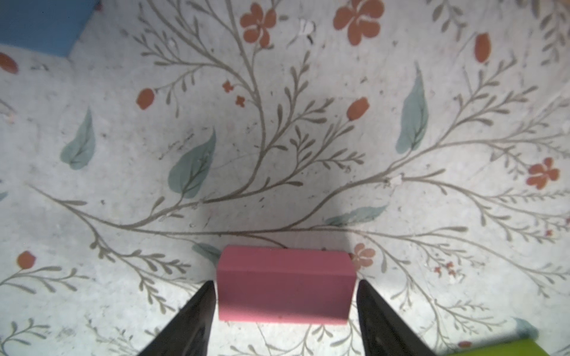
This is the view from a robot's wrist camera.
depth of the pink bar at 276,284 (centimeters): 8.7
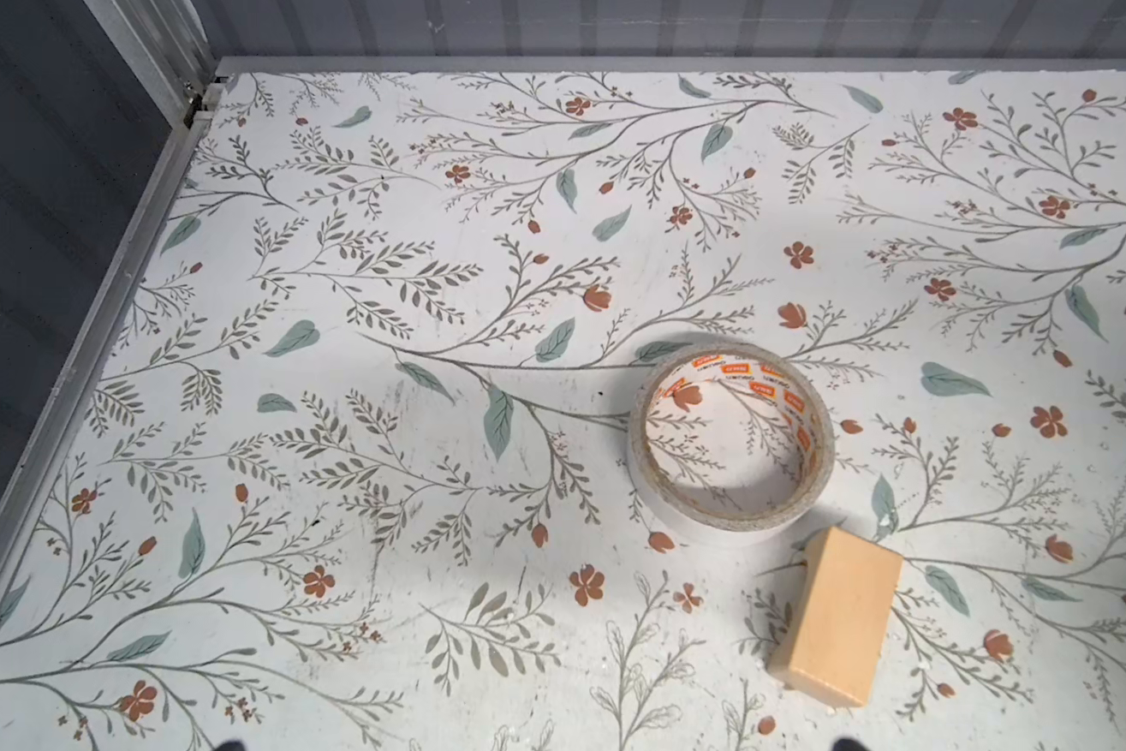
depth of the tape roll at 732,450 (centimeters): 28.7
